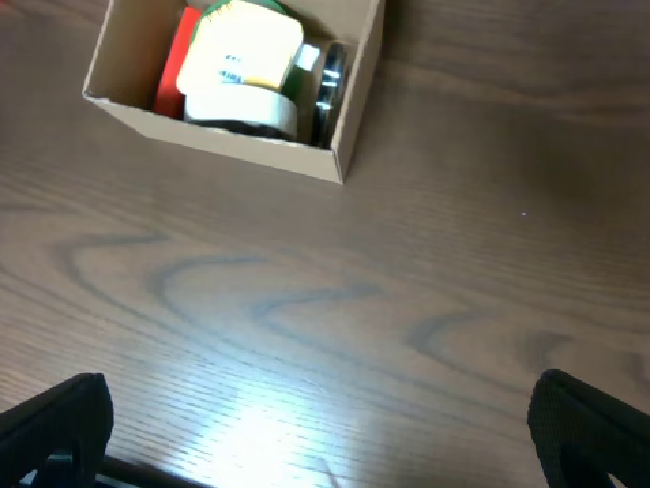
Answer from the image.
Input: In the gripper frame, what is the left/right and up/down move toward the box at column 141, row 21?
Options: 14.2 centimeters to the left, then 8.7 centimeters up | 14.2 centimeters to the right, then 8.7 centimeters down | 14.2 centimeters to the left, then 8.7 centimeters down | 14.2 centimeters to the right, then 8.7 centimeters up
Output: 14.2 centimeters to the left, then 8.7 centimeters up
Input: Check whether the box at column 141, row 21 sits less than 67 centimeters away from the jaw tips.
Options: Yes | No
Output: Yes
